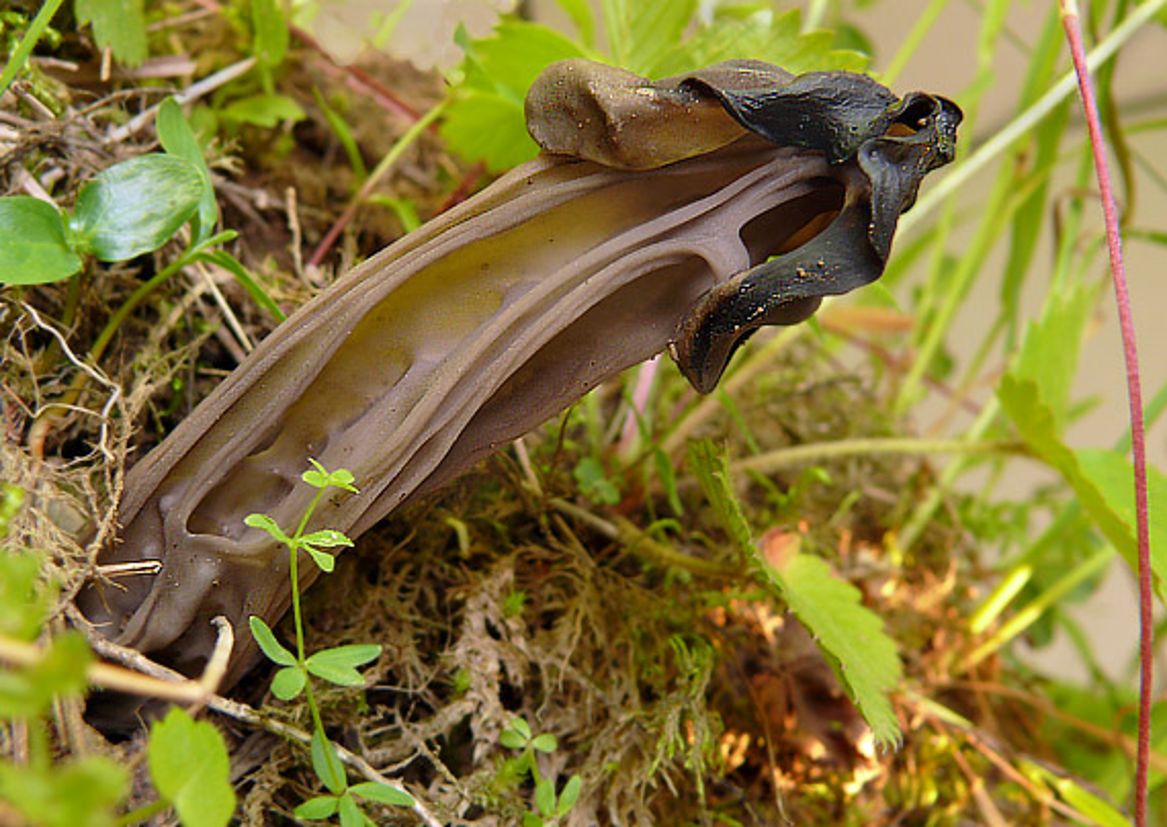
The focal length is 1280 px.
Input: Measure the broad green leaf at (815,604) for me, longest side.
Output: 4.5 cm
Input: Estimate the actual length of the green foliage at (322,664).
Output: 3.7 cm
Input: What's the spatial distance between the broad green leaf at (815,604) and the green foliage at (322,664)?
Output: 6.4 cm
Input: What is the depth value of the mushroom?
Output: 13.2 cm
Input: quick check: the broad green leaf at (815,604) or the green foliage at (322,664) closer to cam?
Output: the green foliage
